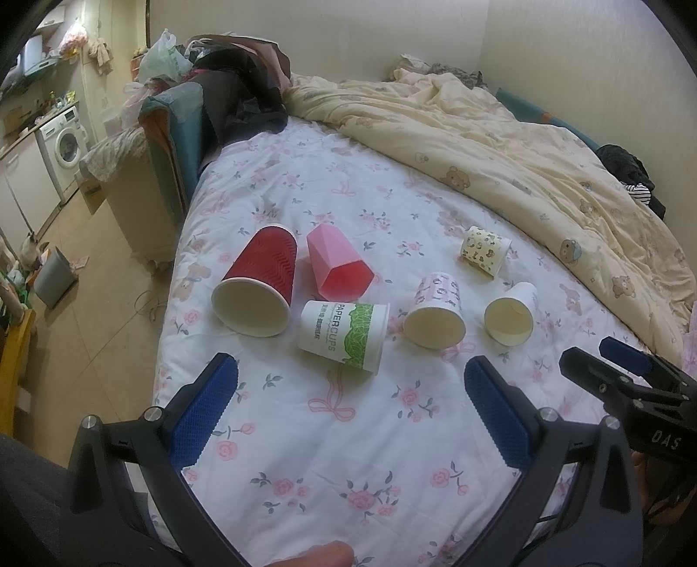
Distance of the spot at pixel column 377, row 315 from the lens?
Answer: 242mm
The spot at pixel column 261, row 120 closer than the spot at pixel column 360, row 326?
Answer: no
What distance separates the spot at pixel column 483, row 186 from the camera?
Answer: 484mm
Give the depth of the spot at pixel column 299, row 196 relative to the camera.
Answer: 464mm
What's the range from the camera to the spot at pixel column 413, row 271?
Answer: 378mm
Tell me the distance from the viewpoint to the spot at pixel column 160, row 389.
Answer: 209mm
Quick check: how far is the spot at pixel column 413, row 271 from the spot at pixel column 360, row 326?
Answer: 170mm
